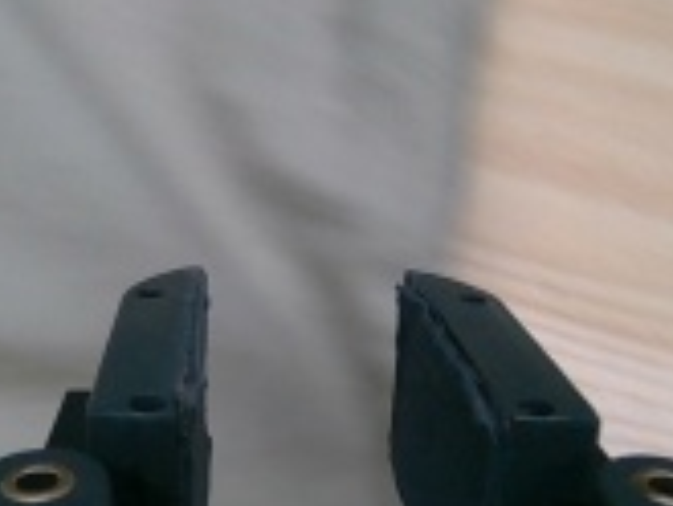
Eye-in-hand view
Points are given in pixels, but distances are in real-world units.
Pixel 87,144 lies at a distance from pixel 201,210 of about 3.2 centimeters.
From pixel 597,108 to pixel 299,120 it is 6.7 centimeters.
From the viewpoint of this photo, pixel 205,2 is 22.6 centimeters away.
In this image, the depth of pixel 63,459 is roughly 7.4 centimeters.
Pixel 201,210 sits 18.6 centimeters from the camera.
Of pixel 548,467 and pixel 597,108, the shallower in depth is pixel 548,467.
